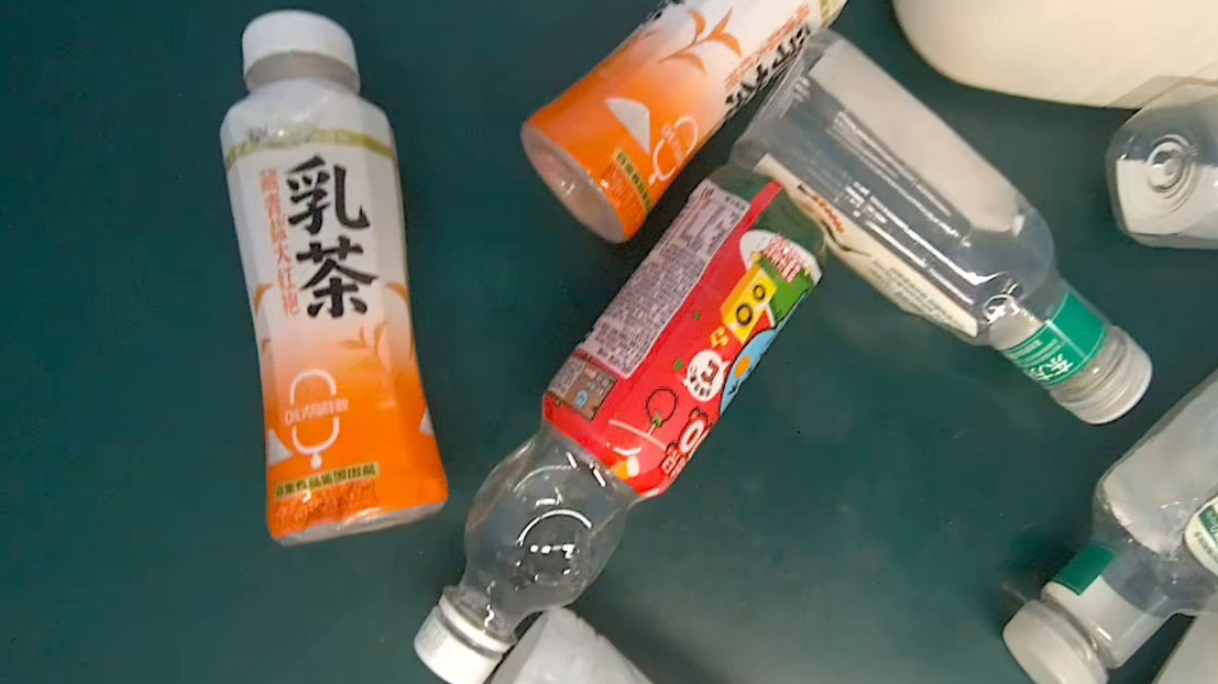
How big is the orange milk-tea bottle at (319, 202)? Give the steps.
True span ≈ 18.3 cm
Opposite edges: (296, 11), (360, 532)
Span in pixels = √((360 − 296)² + (532 − 11)²) = 525 px
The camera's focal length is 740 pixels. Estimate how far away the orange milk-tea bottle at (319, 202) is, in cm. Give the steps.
Depth = focal length × true span ÷ span in pixels = 740 × 18.3 ÷ 525 = 25.8 cm
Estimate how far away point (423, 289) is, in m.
0.315
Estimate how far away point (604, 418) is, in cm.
26.5
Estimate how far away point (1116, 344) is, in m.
0.320
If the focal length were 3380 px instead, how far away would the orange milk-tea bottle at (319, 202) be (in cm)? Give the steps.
Depth = focal length × true span ÷ span in pixels = 3380 × 18.3 ÷ 525 = 117.8 cm
